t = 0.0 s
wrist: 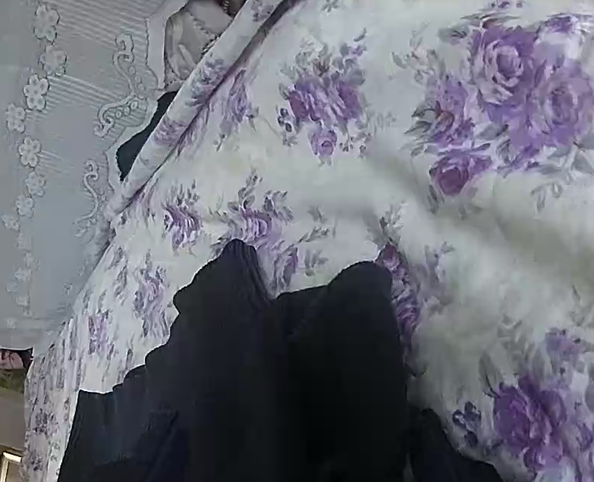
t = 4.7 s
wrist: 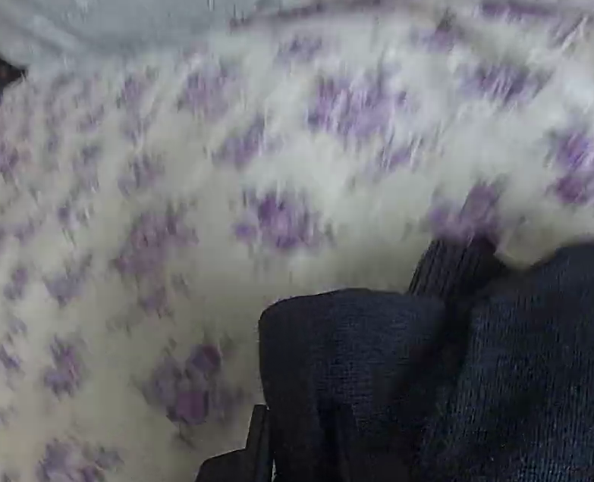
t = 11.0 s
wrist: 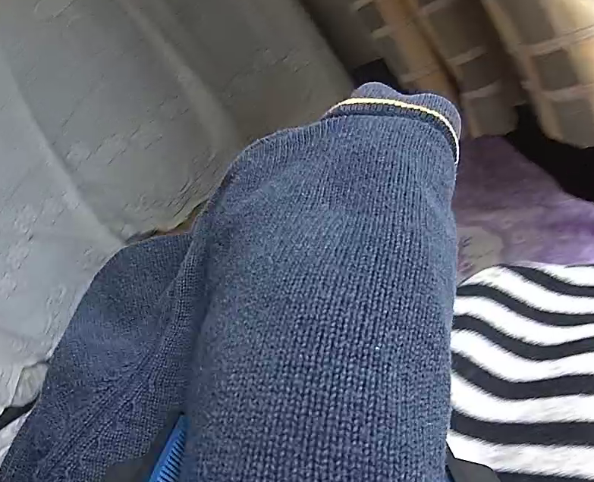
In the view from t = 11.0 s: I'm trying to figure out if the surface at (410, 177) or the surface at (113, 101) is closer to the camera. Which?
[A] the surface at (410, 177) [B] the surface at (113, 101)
A
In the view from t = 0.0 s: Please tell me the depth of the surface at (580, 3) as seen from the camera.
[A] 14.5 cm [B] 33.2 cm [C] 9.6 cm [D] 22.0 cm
C
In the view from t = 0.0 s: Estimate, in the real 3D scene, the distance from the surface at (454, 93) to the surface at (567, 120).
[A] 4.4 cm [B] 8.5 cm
A
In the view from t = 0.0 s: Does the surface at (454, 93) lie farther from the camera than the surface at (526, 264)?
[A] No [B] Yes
B
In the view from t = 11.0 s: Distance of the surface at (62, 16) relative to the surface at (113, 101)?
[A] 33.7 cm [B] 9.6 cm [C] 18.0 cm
C
